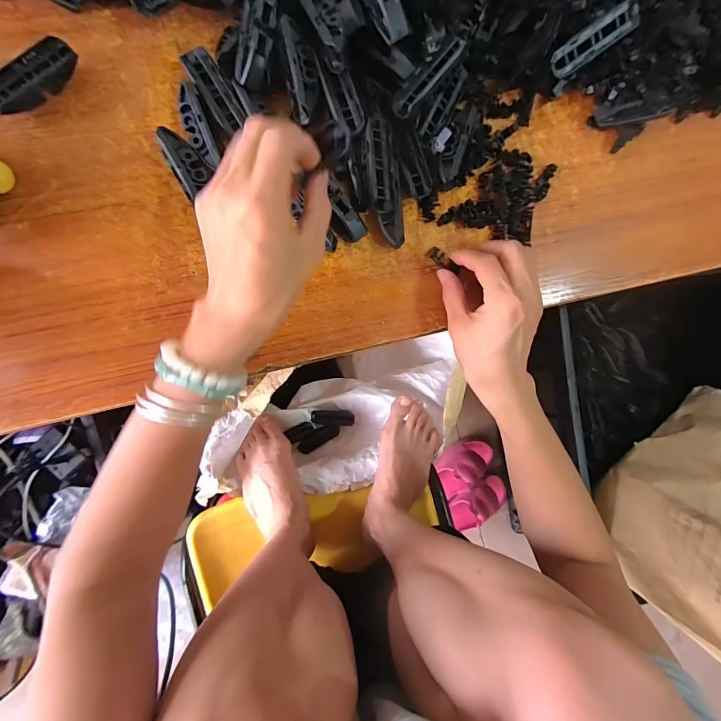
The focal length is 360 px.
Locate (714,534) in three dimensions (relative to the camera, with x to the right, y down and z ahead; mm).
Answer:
(528, 260, 534)

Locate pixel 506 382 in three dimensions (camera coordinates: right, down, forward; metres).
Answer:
(0.115, 0.017, 0.281)

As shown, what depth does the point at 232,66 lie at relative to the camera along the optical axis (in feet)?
0.905

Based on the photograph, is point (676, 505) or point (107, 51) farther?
point (676, 505)

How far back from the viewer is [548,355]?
0.686 metres

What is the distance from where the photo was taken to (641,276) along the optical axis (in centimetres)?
33.9

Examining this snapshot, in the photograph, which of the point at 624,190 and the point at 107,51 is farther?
the point at 624,190

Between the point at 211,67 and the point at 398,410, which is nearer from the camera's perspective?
the point at 211,67

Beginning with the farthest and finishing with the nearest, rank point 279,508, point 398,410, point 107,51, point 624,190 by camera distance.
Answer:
1. point 398,410
2. point 279,508
3. point 624,190
4. point 107,51

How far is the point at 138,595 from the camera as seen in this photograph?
22.8 centimetres

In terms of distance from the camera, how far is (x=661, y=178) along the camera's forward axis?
34.8cm

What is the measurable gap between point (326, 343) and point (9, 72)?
30.7cm

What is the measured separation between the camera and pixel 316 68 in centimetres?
27.1

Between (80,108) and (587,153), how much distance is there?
0.437 metres

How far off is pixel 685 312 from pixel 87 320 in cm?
101.6

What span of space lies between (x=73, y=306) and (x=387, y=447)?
37.1 centimetres

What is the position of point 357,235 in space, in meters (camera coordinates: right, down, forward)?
(-0.002, -0.105, 0.299)

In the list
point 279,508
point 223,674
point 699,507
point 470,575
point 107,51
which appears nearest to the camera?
point 223,674

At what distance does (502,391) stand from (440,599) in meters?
0.157

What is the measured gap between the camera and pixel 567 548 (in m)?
0.315

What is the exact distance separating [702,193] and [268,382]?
1.628ft

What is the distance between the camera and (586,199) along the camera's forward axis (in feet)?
1.087

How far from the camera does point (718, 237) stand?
1.152 ft
